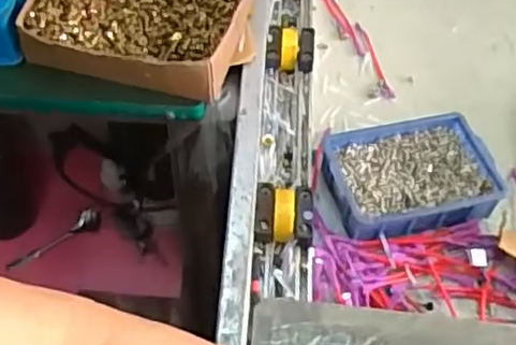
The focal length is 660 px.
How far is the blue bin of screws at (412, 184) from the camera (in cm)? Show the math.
Edges: (328, 192), (494, 161)
Actual size ≈ 16.1 cm
Size in the image = √((494 - 328)² + (192 - 161)²) = 169 px
Distance = focal length · actual size / size in the image = 660 · 16.1 / 169 = 62.9 cm
